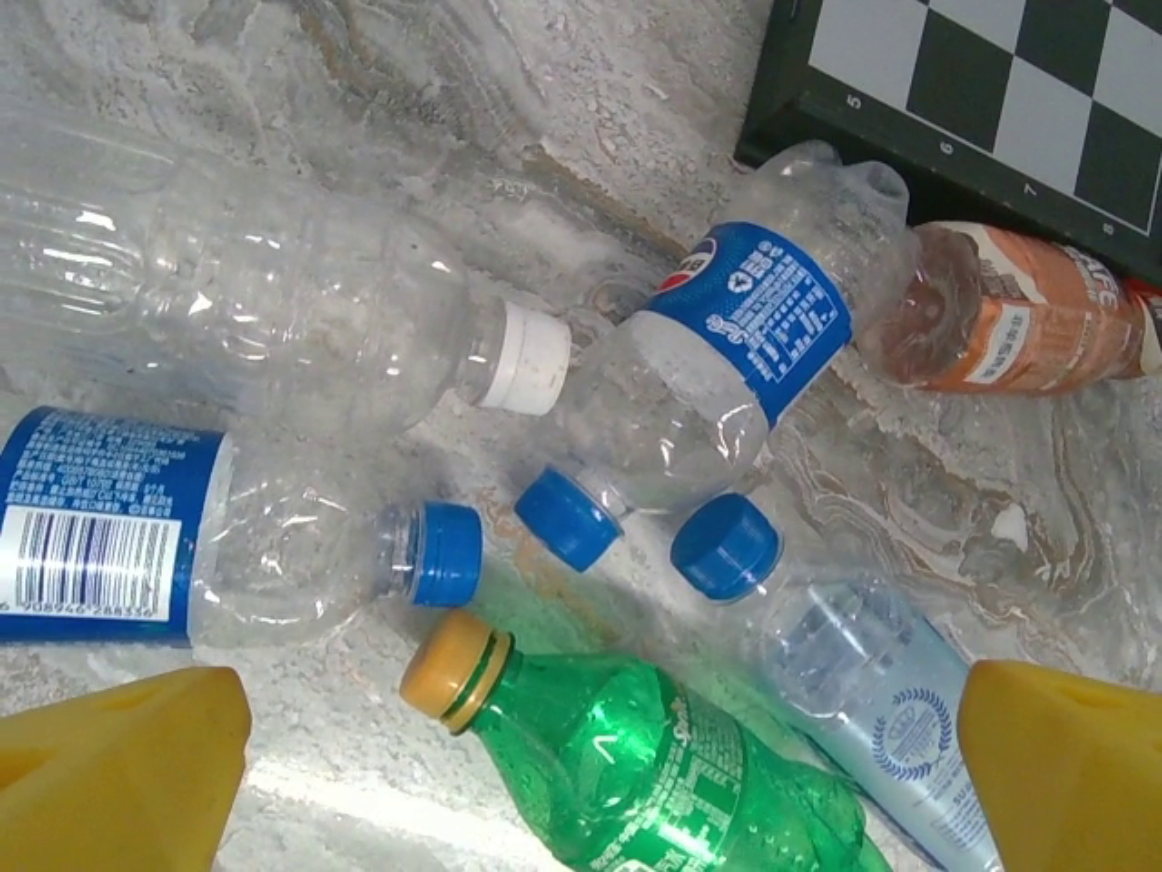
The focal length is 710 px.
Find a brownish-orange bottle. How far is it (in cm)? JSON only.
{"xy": [1006, 313], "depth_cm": 22.4}
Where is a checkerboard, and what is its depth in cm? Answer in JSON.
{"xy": [1014, 109], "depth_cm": 25.7}
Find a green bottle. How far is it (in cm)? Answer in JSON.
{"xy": [630, 776], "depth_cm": 18.9}
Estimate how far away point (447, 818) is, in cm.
23.1
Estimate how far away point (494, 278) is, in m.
0.240
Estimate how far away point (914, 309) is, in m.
0.243
